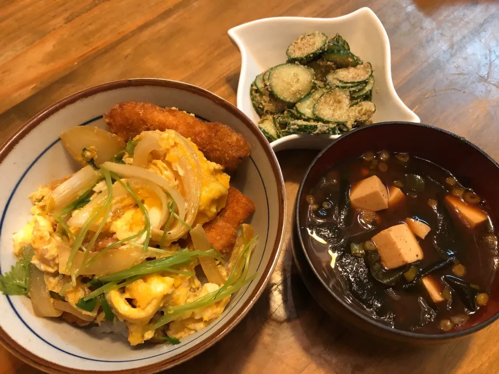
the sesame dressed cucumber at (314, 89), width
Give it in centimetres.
7.8
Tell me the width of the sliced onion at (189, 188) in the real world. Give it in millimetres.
8
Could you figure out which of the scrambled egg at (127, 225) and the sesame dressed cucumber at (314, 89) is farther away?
sesame dressed cucumber
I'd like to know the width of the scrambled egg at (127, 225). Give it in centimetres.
10.1
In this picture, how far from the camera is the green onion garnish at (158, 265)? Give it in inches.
9.5
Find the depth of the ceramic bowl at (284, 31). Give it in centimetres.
34.1
